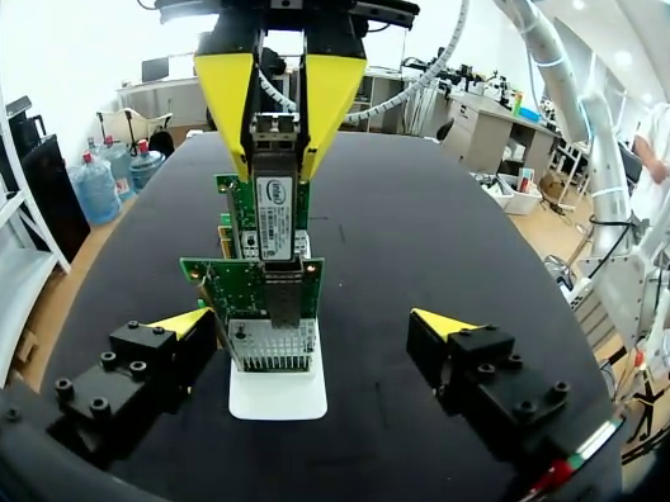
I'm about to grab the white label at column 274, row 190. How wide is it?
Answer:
1.2 cm.
